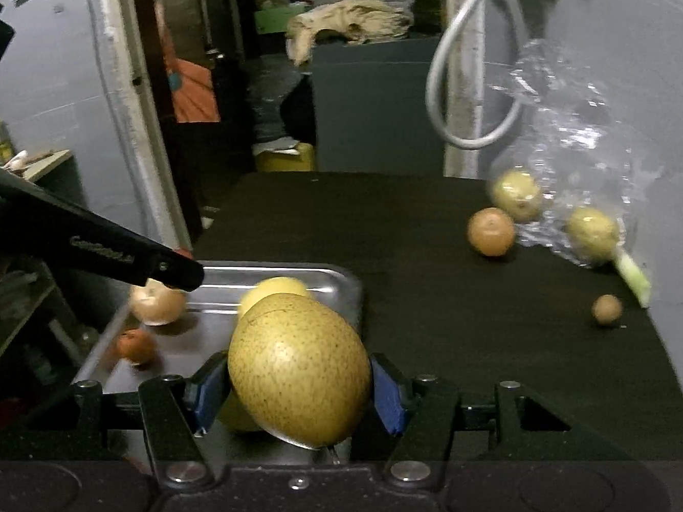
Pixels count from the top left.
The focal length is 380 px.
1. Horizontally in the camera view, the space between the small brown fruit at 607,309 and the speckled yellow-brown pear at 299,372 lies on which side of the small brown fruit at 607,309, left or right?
left
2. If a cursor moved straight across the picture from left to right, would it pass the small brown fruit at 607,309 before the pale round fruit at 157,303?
no
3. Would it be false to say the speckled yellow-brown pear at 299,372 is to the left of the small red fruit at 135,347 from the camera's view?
yes
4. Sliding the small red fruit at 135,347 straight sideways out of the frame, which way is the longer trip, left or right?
right
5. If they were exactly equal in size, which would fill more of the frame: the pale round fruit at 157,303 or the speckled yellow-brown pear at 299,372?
the speckled yellow-brown pear
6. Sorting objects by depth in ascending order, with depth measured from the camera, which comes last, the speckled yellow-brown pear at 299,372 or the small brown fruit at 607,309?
the small brown fruit
